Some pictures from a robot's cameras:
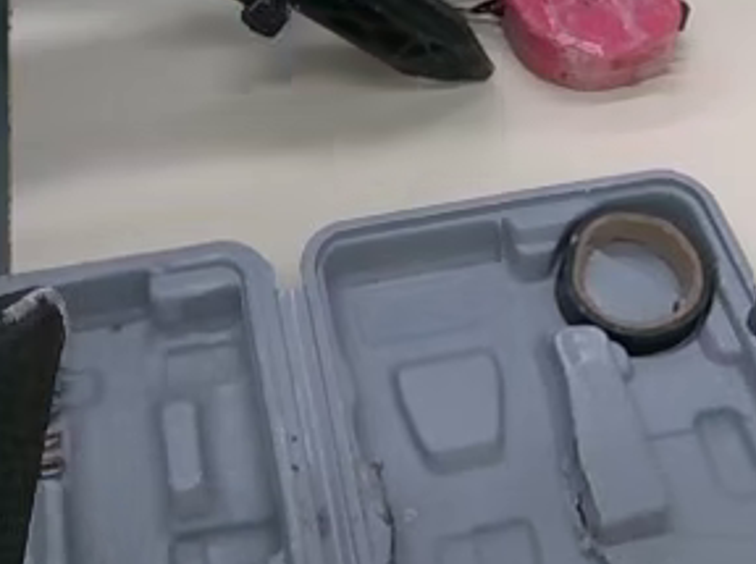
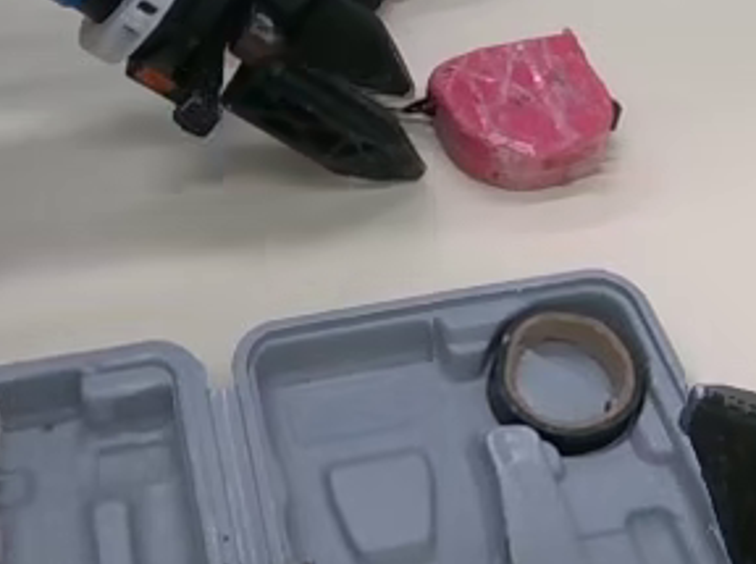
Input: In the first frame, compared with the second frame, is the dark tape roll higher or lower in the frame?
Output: Higher
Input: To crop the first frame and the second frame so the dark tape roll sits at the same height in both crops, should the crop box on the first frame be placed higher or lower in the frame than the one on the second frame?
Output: Higher
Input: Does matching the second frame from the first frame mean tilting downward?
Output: No
